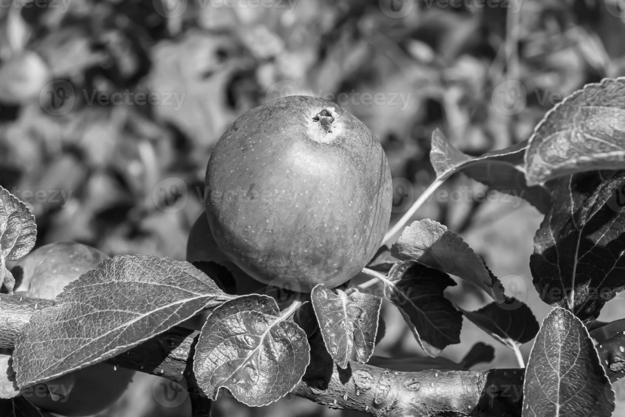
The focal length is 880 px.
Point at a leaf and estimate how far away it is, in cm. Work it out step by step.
Pixel: (110, 314)
Edge pixels: (13, 359), (200, 272)
Span in the image = √((200 - 13)² + (359 - 272)²) = 206 px
Actual span ≈ 7.5 cm
Depth = focal length × actual span / span in the image = 880 × 7.5 / 206 = 32.0 cm
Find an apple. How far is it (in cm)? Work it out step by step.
Pixel: (299, 193)
Edge pixels: (271, 103), (327, 285)
Span in the image = √((327 - 271)² + (285 - 103)²) = 190 px
Actual span ≈ 7.1 cm
Depth = focal length × actual span / span in the image = 880 × 7.1 / 190 = 32.9 cm
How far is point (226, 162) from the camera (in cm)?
33.4
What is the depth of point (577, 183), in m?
0.355
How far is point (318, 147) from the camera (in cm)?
32.5
